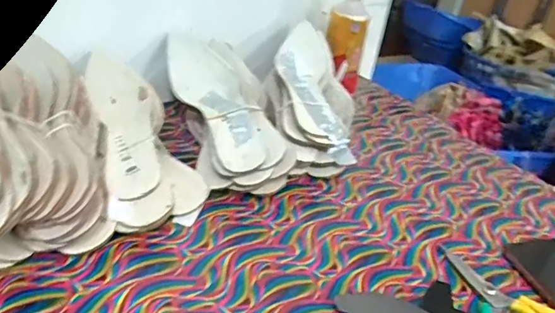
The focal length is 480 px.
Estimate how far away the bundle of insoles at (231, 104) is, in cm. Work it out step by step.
Edges: (181, 32), (263, 194)
True span ≈ 23.4 cm
Span in the image = sqrt((263 - 181)^2 + (194 - 32)^2) = 182 px
Distance from the camera = focal length * true span / span in the image = 480 * 23.4 / 182 = 61.7 cm
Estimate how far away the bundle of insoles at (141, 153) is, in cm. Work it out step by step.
Edges: (97, 51), (139, 230)
True span ≈ 21.7 cm
Span in the image = sqrt((139 - 97)^2 + (230 - 51)^2) = 184 px
Distance from the camera = focal length * true span / span in the image = 480 * 21.7 / 184 = 56.6 cm
